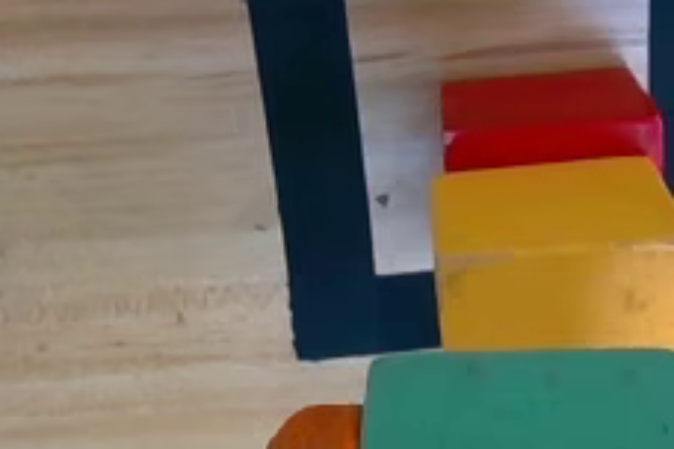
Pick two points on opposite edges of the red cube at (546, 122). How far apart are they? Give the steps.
True span ≈ 4.0 cm
Endpoints: (441, 122), (660, 122)
Apparent span = 660 − 441 = 219 px
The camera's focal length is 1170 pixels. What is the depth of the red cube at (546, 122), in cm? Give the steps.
Distance from the camera = focal length × true span ÷ apparent span = 1170 × 4.0 ÷ 219 = 21.4 cm
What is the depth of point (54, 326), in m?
0.270
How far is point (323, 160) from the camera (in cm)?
25.3
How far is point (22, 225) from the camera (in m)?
0.258
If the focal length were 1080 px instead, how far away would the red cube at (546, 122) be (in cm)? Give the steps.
Distance from the camera = focal length × true span ÷ apparent span = 1080 × 4.0 ÷ 219 = 19.7 cm
